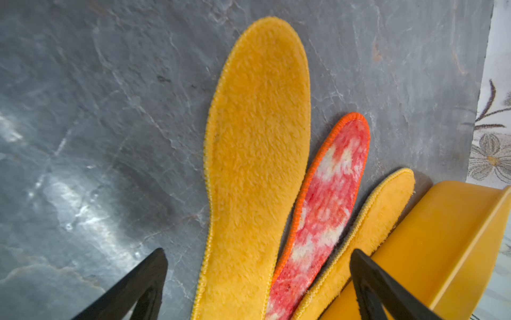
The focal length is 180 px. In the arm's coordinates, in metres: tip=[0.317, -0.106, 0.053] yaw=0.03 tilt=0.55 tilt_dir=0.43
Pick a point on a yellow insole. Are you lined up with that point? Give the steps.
Yellow insole: at (258, 128)
Where the gripper would land: (238, 227)
Offset right in the picture ≈ 0.017 m
Offset up in the picture ≈ 0.061 m
Picture right, in the arm's axes = (cos(yaw), sin(yaw)) = (cos(0.03), sin(0.03)) = (1.000, 0.030)
Picture up, in the arm's axes = (-sin(yaw), cos(yaw)) = (-0.030, 1.000)
Move = offset right × picture right + offset up × picture up = 0.017 × (1.000, 0.030) + 0.061 × (-0.030, 1.000) = (0.015, 0.062) m
New position = tip + move = (0.317, -0.106) + (0.015, 0.062) = (0.332, -0.044) m
Length of the move = √(0.015² + 0.062²) = 0.064 m
Lined up (within 0.02 m)? 0.064 ≥ 0.02, so no
